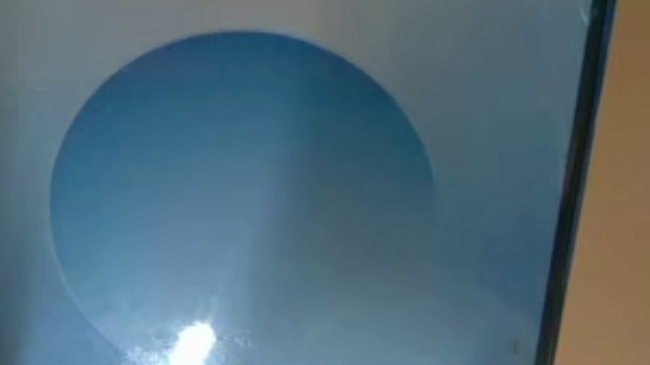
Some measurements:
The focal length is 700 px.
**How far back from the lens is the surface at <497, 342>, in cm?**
9.1 centimetres or so.

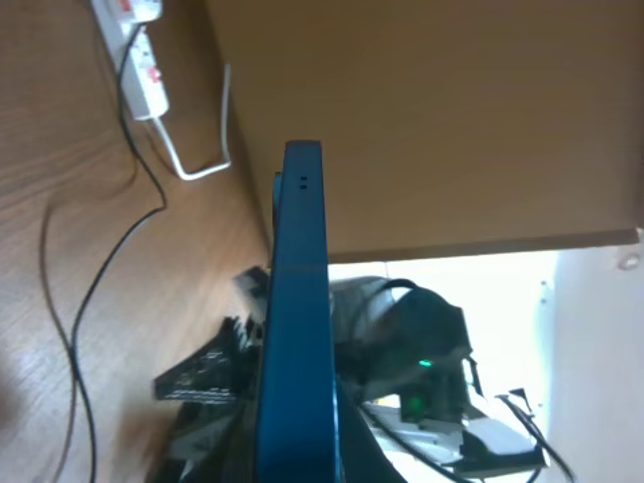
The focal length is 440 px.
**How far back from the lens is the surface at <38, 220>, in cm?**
35.1 centimetres or so.

